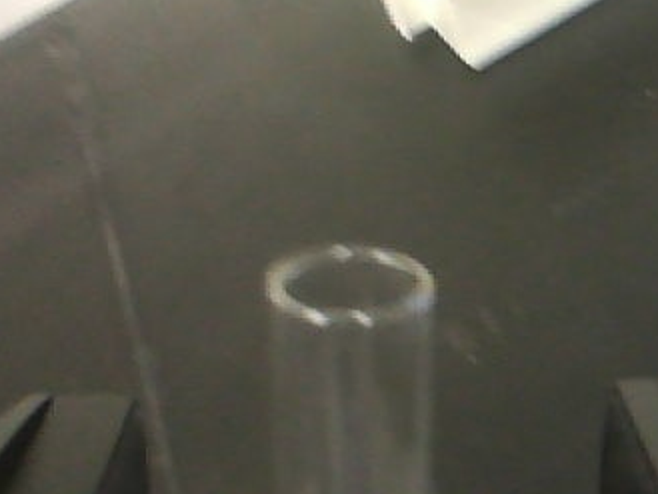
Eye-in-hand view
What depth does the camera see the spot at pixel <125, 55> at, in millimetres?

Approx. 532 mm

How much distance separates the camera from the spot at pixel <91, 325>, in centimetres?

Approx. 38.7 cm

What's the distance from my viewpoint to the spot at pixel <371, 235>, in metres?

Approx. 0.352 m

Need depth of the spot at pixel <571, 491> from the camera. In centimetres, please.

Approx. 25.4 cm

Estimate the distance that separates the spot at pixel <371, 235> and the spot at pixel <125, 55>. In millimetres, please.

Approx. 240 mm

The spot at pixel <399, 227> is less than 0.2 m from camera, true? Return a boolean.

False

